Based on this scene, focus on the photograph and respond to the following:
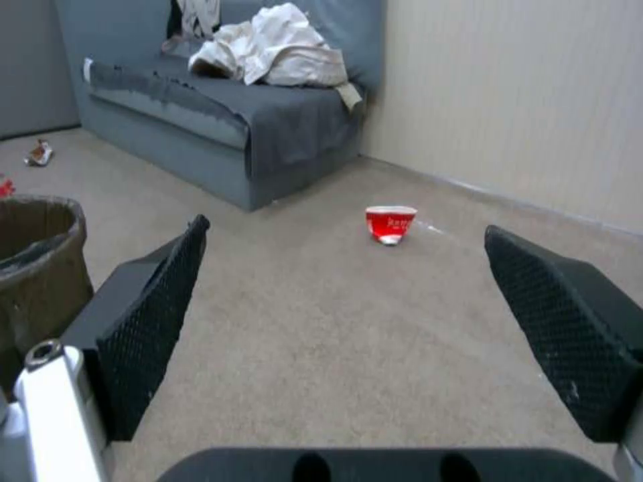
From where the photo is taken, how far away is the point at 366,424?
548 mm

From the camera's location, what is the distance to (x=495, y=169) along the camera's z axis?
1.347 meters

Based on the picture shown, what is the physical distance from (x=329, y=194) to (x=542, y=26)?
883mm

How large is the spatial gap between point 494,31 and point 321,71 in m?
0.664

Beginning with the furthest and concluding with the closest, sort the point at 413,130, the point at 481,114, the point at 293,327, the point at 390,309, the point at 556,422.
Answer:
the point at 413,130 → the point at 481,114 → the point at 390,309 → the point at 293,327 → the point at 556,422

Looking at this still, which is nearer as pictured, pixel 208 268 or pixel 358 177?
pixel 208 268

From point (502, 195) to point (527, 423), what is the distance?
0.971 metres

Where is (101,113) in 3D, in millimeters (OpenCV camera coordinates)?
(-1121, -496, 1642)

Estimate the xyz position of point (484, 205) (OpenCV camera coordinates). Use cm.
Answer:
(64.1, -11.1, 128.7)

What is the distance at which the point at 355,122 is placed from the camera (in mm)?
1463

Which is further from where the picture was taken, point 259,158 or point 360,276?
point 259,158

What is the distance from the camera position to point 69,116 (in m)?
1.830

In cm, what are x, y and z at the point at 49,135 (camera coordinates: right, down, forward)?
(-147.5, -43.8, 174.5)

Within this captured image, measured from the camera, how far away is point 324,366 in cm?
64.0

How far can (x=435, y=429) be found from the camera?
0.545 m

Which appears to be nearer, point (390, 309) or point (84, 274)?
point (84, 274)

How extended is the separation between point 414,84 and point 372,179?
36.9 centimetres

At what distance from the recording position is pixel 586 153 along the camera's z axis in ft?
3.825

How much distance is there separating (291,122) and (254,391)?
73.8cm

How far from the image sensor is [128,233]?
3.319 ft

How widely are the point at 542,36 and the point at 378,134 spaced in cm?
70.1

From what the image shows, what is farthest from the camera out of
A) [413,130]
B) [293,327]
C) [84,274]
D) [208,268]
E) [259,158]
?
[413,130]

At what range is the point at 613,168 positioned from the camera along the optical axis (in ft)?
3.725
